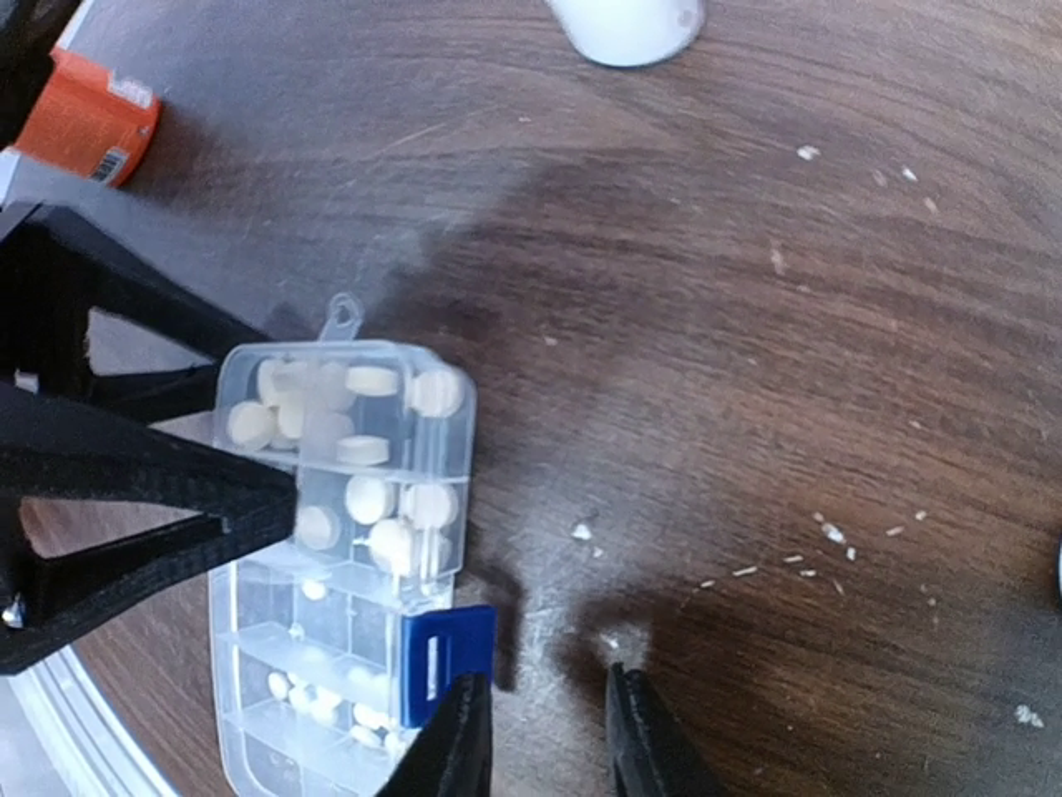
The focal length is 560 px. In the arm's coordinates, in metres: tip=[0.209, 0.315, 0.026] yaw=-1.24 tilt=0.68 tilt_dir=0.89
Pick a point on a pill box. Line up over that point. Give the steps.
Pill box: at (370, 419)
Where the gripper would land: (578, 669)
Error right in the picture ≈ -0.038 m
Error up in the picture ≈ 0.052 m
Picture right, in the arm's axes = (cos(yaw), sin(yaw)) = (cos(-1.24), sin(-1.24)) = (0.325, -0.946)
Picture up, in the arm's axes = (-sin(yaw), cos(yaw)) = (0.946, 0.325)
Move = error right × picture right + error up × picture up = -0.038 × (0.325, -0.946) + 0.052 × (0.946, 0.325) = (0.037, 0.053) m
Target = tip + move = (0.209, 0.315) + (0.037, 0.053) = (0.246, 0.368) m
Distance to move = √(0.037² + 0.053²) = 0.065 m
Lined up to begin with (within 0.02 m)? 0.065 ≥ 0.02, so no
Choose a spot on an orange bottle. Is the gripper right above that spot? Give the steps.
Orange bottle: at (93, 120)
Where the gripper would land: (578, 669)
Error right in the picture ≈ -0.200 m
Error up in the picture ≈ 0.188 m
Picture right, in the arm's axes = (cos(yaw), sin(yaw)) = (cos(-1.24), sin(-1.24)) = (0.325, -0.946)
Picture up, in the arm's axes = (-sin(yaw), cos(yaw)) = (0.946, 0.325)
Move = error right × picture right + error up × picture up = -0.200 × (0.325, -0.946) + 0.188 × (0.946, 0.325) = (0.113, 0.250) m
Target = tip + move = (0.209, 0.315) + (0.113, 0.250) = (0.322, 0.565) m
Distance to move = √(0.113² + 0.250²) = 0.274 m
Lined up (within 0.02 m)? 0.274 ≥ 0.02, so no
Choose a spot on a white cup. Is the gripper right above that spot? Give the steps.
White cup: at (609, 32)
Where the gripper would land: (578, 669)
Error right in the picture ≈ 0.018 m
Error up in the picture ≈ 0.132 m
Picture right, in the arm's axes = (cos(yaw), sin(yaw)) = (cos(-1.24), sin(-1.24)) = (0.325, -0.946)
Picture up, in the arm's axes = (-sin(yaw), cos(yaw)) = (0.946, 0.325)
Move = error right × picture right + error up × picture up = 0.018 × (0.325, -0.946) + 0.132 × (0.946, 0.325) = (0.131, 0.026) m
Target = tip + move = (0.209, 0.315) + (0.131, 0.026) = (0.340, 0.341) m
Distance to move = √(0.131² + 0.026²) = 0.134 m
Lined up (within 0.02 m)? 0.134 ≥ 0.02, so no
